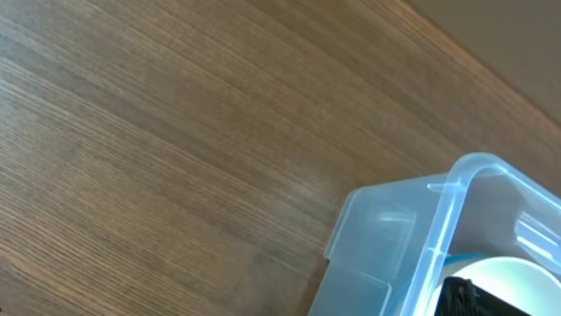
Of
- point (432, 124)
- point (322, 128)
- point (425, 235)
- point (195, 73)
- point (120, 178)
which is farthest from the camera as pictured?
point (432, 124)

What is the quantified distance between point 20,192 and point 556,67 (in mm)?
473

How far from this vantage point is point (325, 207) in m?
0.41

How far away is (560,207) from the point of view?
0.33m

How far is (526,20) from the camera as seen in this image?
416mm

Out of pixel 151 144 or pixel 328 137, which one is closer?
pixel 151 144

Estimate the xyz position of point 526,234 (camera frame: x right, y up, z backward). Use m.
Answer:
(0.182, -0.057, -0.376)

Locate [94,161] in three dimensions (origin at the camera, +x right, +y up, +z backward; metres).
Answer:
(-0.140, -0.003, -0.332)

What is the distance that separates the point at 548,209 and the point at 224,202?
0.23 metres

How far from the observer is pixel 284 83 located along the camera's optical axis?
0.41 metres

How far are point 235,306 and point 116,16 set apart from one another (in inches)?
9.81

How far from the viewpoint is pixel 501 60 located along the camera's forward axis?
483mm

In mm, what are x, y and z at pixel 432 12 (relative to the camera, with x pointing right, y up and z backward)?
(144, 141, -462)

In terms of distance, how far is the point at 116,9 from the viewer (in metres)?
0.35

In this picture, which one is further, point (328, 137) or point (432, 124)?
point (432, 124)

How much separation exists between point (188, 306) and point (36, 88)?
20.1cm

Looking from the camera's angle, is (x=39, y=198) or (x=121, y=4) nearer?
(x=39, y=198)

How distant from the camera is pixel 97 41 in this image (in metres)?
0.34

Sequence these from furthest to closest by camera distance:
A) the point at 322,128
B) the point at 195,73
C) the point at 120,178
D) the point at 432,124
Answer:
the point at 432,124 > the point at 322,128 > the point at 195,73 > the point at 120,178

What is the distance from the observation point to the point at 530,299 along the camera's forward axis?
1.323ft

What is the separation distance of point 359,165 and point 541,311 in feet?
0.60

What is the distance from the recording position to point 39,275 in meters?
0.31

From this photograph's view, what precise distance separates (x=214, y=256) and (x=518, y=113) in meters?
0.36
